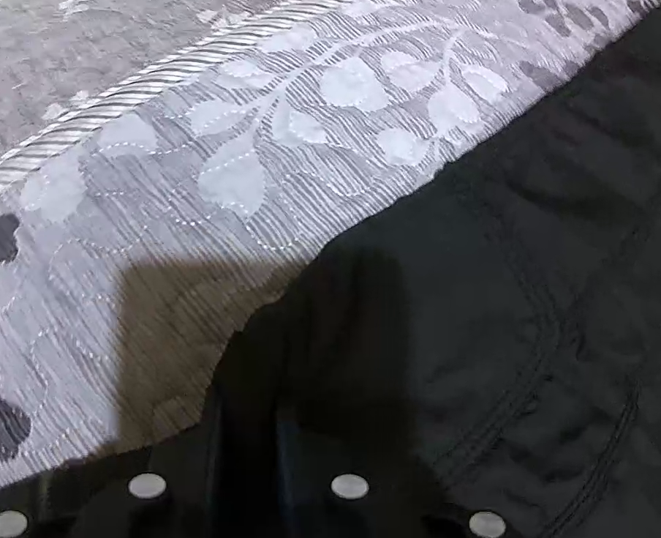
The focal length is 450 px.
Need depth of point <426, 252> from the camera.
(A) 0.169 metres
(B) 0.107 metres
A
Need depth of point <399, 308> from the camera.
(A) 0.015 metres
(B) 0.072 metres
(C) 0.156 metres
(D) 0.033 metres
C
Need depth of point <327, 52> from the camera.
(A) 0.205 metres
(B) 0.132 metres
A
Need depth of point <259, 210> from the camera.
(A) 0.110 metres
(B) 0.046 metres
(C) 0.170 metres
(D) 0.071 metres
C
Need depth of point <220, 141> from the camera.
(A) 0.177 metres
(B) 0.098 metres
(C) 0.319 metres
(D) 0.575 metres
A
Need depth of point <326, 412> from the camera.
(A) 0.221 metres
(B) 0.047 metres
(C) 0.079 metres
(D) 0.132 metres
D
